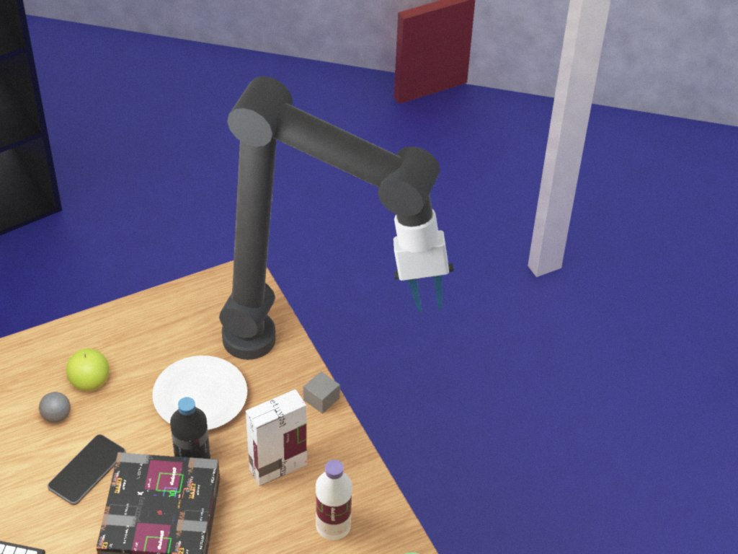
The box at pixel (277, 437) and the bottle at pixel (334, 502) sit about 0.16 meters from each other.
Edge to edge, the bottle at pixel (334, 502) spans 0.06 meters.
The bottle at pixel (334, 502) is at a depth of 2.39 meters.
A straight line from the plate at pixel (204, 385) to the block at pixel (321, 392) would be 0.23 meters long.
